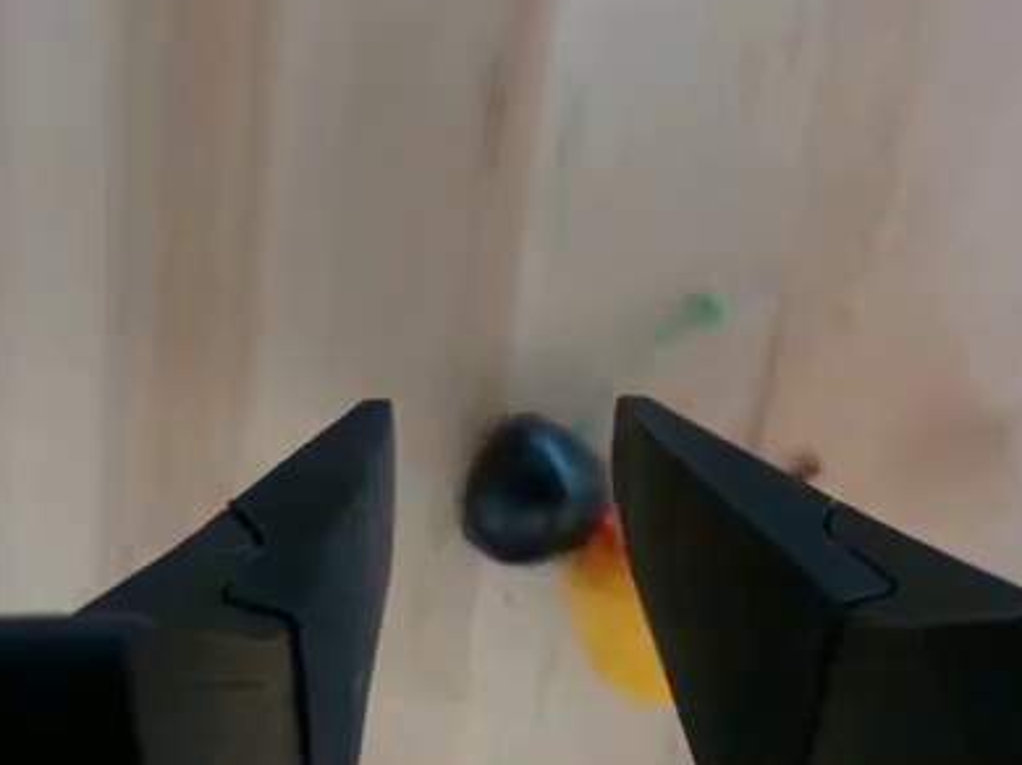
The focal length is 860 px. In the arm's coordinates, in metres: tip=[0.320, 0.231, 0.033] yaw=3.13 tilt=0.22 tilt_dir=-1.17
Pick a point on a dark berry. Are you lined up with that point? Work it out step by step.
Dark berry: pixel (530, 488)
Spot straight below the gripper: (520, 373)
Error right in the picture ≈ 0.002 m
Error up in the picture ≈ -0.017 m
Picture right, in the arm's axes = (cos(yaw), sin(yaw)) = (cos(3.13), sin(3.13)) = (-1.000, 0.012)
Picture up, in the arm's axes = (-sin(yaw), cos(yaw)) = (-0.012, -1.000)
Move = error right * picture right + error up * picture up = 0.002 * (-1.000, 0.012) + (-0.017) * (-0.012, -1.000) = (-0.002, 0.017) m
New position = tip + move = (0.320, 0.231) + (-0.002, 0.017) = (0.318, 0.248) m
Length of the move = sqrt((-0.002)^2 + 0.017^2) = 0.017 m
Lined up (within 0.02 m)? 0.017 < 0.02, so yes
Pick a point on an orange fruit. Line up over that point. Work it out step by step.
Orange fruit: pixel (617, 614)
Spot straight below the gripper: (520, 373)
Error right in the picture ≈ 0.018 m
Error up in the picture ≈ -0.044 m
Picture right, in the arm's axes = (cos(yaw), sin(yaw)) = (cos(3.13), sin(3.13)) = (-1.000, 0.012)
Picture up, in the arm's axes = (-sin(yaw), cos(yaw)) = (-0.012, -1.000)
Move = error right * picture right + error up * picture up = 0.018 * (-1.000, 0.012) + (-0.044) * (-0.012, -1.000) = (-0.017, 0.044) m
New position = tip + move = (0.320, 0.231) + (-0.017, 0.044) = (0.303, 0.275) m
Length of the move = sqrt((-0.017)^2 + 0.044^2) = 0.047 m
Lined up already (within 0.02 m)? 0.047 >= 0.02, so no
